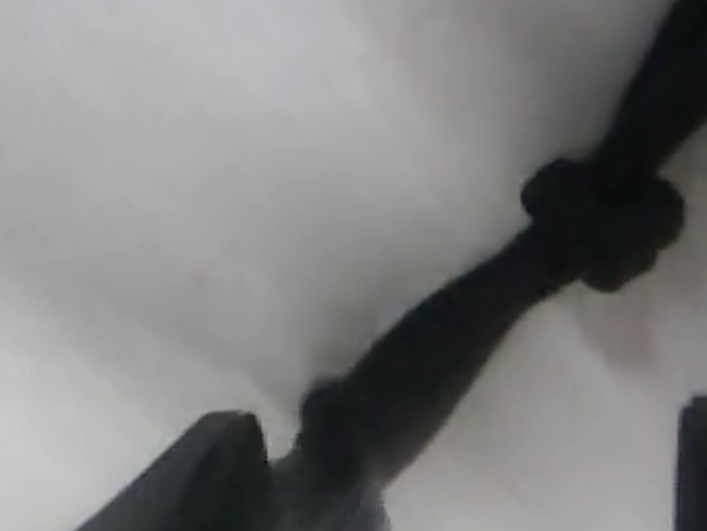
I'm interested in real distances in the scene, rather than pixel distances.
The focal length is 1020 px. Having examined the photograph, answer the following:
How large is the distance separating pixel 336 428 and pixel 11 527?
0.058 m

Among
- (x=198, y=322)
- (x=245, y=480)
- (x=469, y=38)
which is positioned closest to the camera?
(x=245, y=480)

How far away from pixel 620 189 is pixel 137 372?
7.6 centimetres

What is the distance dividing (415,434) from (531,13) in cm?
6.3

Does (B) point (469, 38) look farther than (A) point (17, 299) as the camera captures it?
No

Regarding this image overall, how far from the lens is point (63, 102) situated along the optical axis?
5.59 inches

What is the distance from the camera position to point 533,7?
12.7 cm

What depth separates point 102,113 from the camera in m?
0.142

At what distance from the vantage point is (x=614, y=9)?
0.411ft

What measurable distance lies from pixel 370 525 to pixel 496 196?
0.058 m

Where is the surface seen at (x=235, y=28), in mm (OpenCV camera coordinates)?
(-15, -31, 134)

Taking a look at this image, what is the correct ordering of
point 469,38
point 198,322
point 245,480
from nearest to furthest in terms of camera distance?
point 245,480, point 469,38, point 198,322

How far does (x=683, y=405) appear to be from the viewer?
145 millimetres

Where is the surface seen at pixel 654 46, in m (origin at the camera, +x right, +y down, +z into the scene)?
(0.038, -0.028, 0.126)

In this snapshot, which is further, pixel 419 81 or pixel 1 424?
pixel 1 424

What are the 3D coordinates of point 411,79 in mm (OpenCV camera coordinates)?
(8, -24, 133)

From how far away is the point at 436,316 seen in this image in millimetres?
144

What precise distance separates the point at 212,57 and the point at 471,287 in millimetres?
46

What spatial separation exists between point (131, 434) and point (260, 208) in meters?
0.043

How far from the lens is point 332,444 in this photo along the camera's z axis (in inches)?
6.04

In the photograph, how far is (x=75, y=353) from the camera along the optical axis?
0.516ft

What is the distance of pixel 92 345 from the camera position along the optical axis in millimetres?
156

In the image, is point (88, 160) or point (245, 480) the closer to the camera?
point (245, 480)
